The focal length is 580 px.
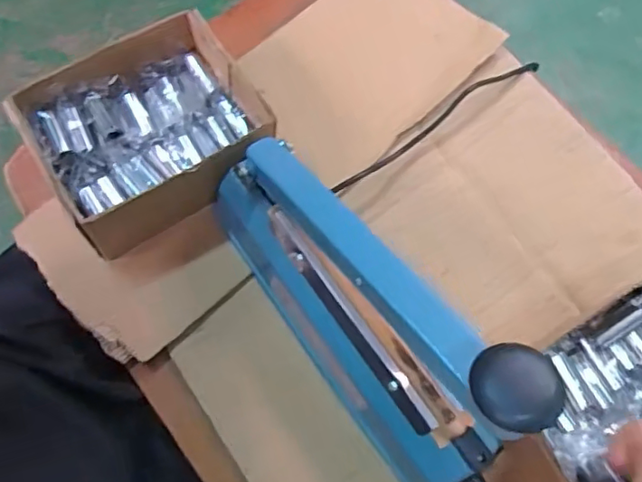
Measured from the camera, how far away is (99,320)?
0.49m

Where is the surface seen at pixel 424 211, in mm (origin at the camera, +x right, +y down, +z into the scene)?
(101, -29, 569)

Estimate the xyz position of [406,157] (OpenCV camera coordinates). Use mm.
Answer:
(86, -84, 583)

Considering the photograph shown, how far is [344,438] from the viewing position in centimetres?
49.3

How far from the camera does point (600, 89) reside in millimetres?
1308

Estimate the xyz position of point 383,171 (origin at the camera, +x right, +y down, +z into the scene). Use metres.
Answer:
(0.062, -0.069, 0.572)

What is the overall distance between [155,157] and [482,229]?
1.048ft

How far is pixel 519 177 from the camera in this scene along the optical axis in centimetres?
59.1

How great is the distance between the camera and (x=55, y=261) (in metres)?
0.51

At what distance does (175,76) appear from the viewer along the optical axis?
555 mm

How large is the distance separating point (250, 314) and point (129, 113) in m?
0.22

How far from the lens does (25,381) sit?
468 mm

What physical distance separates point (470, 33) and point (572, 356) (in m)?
0.35

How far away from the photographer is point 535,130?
0.60 m

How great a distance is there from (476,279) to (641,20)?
1.20 m

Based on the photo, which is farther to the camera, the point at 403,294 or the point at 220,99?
the point at 220,99

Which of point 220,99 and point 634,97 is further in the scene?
point 634,97

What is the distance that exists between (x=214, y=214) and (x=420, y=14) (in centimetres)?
32.3

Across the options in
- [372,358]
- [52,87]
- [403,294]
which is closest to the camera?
[403,294]

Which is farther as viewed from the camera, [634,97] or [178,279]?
[634,97]

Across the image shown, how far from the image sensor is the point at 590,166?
590 mm

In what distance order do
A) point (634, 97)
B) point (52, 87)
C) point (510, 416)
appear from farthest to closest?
1. point (634, 97)
2. point (52, 87)
3. point (510, 416)

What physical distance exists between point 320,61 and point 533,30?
879mm
